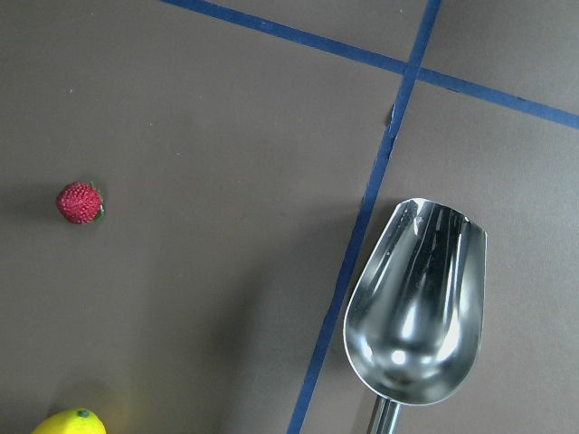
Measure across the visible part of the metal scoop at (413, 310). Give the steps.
True size ≈ 14.7 cm
Edge pixels: (407, 404), (421, 198)
Size in the image = √((421 − 407)² + (404 − 198)²) = 206 px
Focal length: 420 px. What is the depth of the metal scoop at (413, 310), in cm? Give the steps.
Depth = focal length × true size ÷ size in the image = 420 × 14.7 ÷ 206 = 30.0 cm
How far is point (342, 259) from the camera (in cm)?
33.3
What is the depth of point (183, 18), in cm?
33.1
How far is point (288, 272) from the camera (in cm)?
33.5
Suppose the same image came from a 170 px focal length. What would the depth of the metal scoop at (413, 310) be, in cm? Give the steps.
Depth = focal length × true size ÷ size in the image = 170 × 14.7 ÷ 206 = 12.1 cm
